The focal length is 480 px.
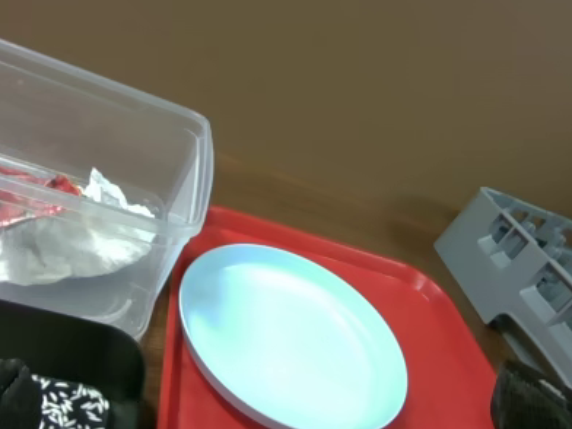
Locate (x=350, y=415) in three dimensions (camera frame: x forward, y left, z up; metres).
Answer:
(0.325, -0.044, -0.138)

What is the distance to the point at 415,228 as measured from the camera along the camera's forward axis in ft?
2.26

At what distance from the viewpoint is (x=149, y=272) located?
318 mm

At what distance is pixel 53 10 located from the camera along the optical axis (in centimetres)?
50.6

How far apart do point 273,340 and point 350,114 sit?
357 mm

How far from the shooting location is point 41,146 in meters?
0.40

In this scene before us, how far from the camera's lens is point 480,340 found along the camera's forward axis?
502mm

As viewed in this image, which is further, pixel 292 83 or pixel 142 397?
pixel 292 83

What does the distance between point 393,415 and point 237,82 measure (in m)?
0.41

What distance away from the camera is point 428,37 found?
58.2 cm

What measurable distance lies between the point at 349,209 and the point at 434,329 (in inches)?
8.45

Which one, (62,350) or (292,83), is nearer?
(62,350)

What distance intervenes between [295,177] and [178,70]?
20.7 cm

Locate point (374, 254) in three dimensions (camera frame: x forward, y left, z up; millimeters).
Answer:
(524, -96, -44)

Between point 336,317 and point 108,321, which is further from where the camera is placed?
point 336,317

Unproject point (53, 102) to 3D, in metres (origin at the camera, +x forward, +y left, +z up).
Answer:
(0.377, 0.190, 0.091)

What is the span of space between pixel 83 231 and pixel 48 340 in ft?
0.23

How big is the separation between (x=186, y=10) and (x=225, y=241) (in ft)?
0.89

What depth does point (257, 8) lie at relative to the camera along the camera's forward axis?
53.6 cm

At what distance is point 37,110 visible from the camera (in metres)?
0.38

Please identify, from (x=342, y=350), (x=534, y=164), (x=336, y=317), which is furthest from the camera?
(x=534, y=164)

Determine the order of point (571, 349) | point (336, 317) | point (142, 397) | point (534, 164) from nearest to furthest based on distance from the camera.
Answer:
point (142, 397) < point (336, 317) < point (571, 349) < point (534, 164)

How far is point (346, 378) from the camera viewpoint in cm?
35.7
